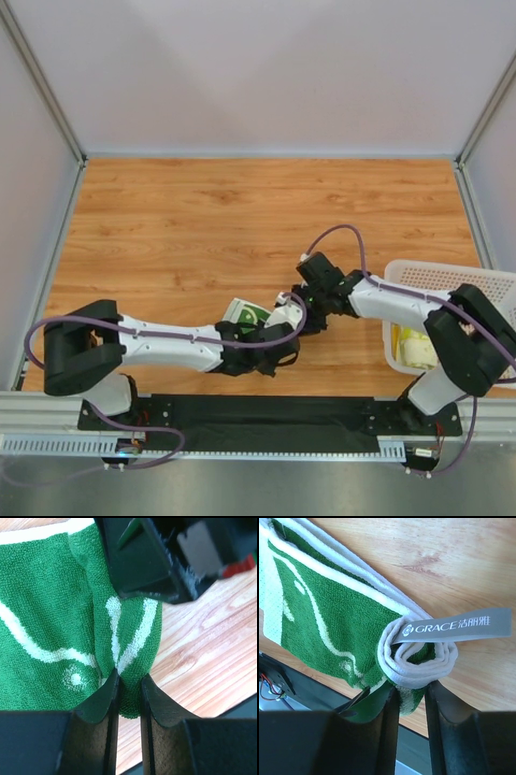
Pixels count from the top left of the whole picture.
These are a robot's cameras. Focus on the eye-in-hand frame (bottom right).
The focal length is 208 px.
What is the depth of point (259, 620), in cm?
26.8
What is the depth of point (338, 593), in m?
0.138
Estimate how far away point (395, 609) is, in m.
0.127
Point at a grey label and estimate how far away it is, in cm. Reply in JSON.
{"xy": [457, 627], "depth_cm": 9.8}
